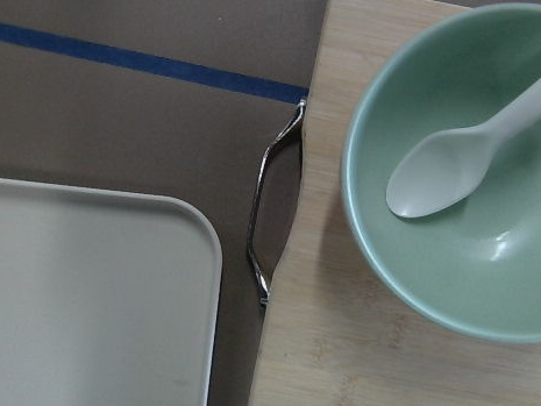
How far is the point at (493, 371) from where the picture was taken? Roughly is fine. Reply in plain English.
The camera sees the point at (493, 371) at a depth of 280 mm.

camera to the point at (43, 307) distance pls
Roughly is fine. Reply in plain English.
Seen from the camera, the point at (43, 307) lies at a depth of 312 mm.

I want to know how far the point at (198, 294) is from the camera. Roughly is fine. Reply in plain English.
From the viewpoint of this photo, the point at (198, 294) is 305 mm away.

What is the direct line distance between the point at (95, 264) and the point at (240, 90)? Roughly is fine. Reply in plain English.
Measured point to point, the point at (95, 264) and the point at (240, 90) are 128 mm apart.

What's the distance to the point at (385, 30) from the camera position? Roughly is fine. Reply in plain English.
The z-distance from the camera to the point at (385, 30) is 283 mm.

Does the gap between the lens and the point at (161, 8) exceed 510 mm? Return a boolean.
false

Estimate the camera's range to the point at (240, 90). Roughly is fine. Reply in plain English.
The point at (240, 90) is at a depth of 304 mm.

